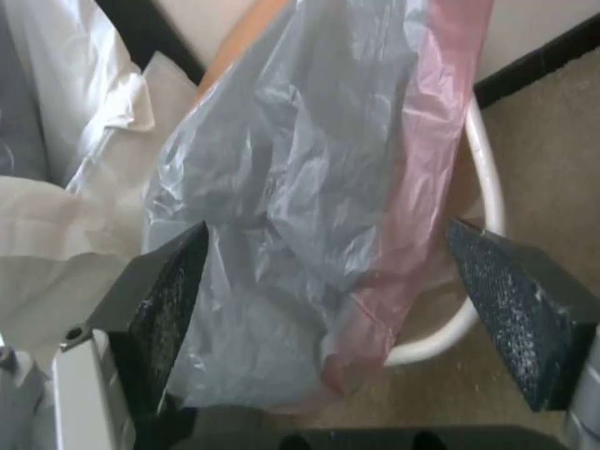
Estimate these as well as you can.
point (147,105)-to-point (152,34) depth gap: 102 mm.
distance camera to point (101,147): 535 mm.
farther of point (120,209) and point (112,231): Point (120,209).
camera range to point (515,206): 553 mm.
